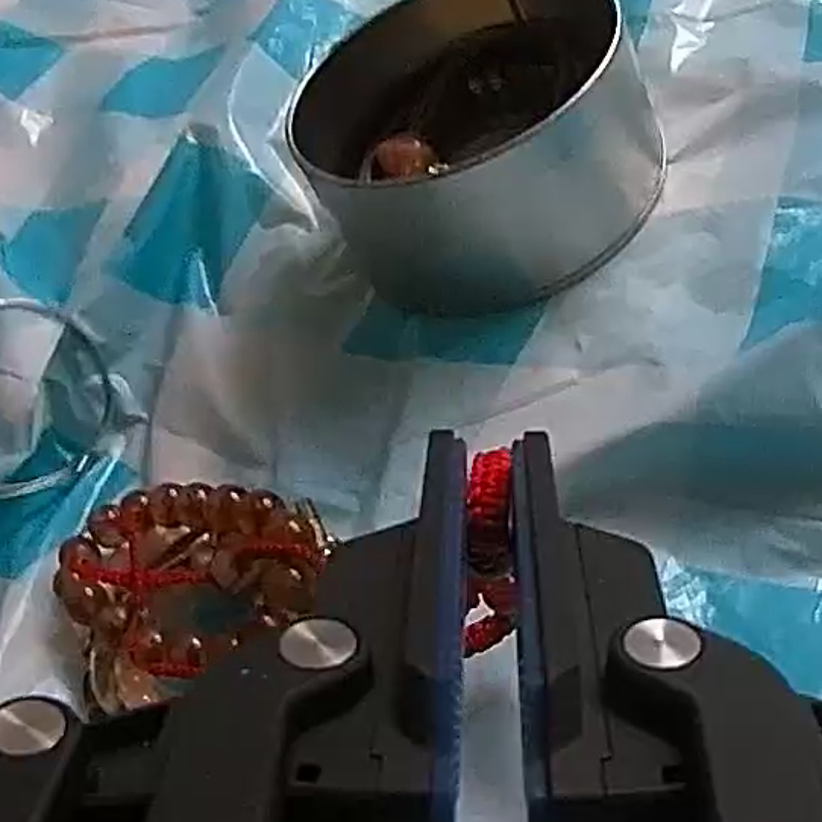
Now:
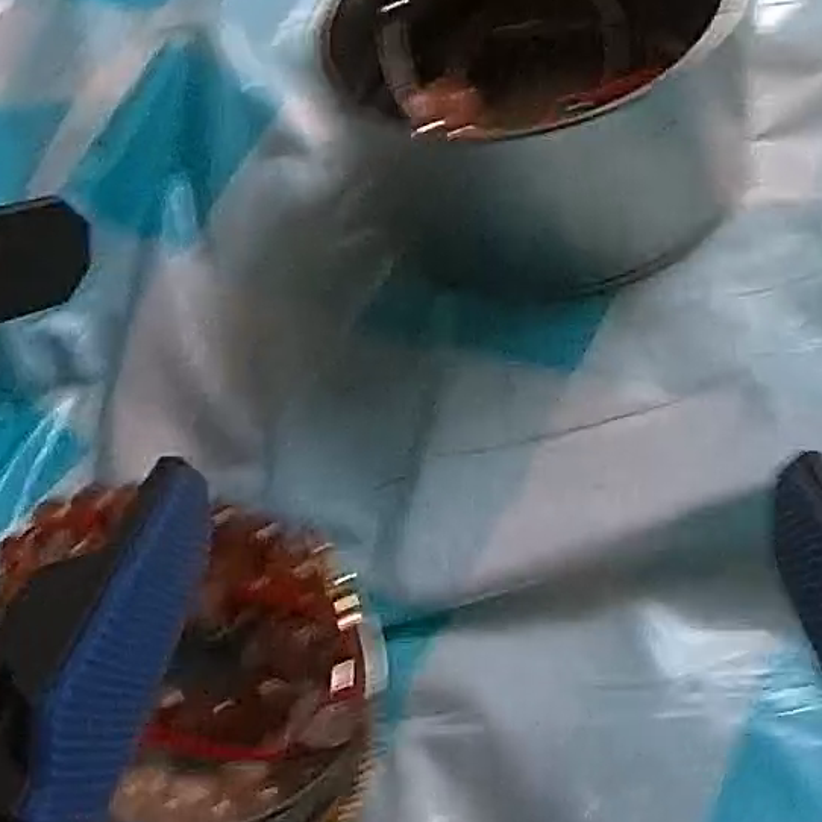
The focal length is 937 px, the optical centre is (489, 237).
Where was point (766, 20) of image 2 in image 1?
[676, 60]
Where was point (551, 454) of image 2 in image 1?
[492, 428]
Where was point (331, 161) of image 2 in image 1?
[324, 223]
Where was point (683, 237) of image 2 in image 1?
[604, 248]
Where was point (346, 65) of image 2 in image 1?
[317, 143]
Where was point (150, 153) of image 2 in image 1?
[173, 234]
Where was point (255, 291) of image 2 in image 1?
[264, 333]
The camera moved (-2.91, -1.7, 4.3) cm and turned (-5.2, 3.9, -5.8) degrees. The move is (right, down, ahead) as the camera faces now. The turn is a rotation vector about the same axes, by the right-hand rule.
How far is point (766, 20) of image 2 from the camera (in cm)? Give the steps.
In image 1: (676, 60)
Lens distortion: too large to triangulate
Depth ≈ 24.3 cm
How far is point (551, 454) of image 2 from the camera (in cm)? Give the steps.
In image 1: (492, 428)
Lens distortion: small
Without the rotation = (492, 428) rotated by (5.2, -3.9, 5.8) degrees = (414, 337)
Disparity in x = 414 - 551 = -137 px
Pixels from centre = 414 - 489 = -75 px
Depth = (focal length · move right - pixels from centre · move ahead) / disparity = (937 · (-2.91) - (-75) · 4.3) / (-137) = (-2726.67 - (-322.5)) / (-137) = -2404.17 / (-137) = 17.5 cm
